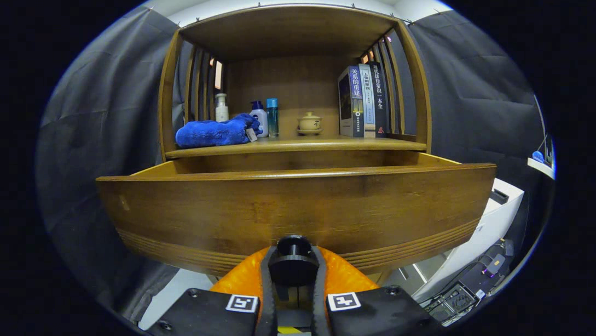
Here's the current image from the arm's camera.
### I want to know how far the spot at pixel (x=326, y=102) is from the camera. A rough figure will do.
Roughly 63 cm

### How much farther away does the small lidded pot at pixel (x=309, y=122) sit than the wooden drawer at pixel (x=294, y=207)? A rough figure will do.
Roughly 41 cm

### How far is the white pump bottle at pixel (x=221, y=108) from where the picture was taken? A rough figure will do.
Roughly 53 cm

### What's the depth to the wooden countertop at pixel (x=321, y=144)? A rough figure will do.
Roughly 31 cm

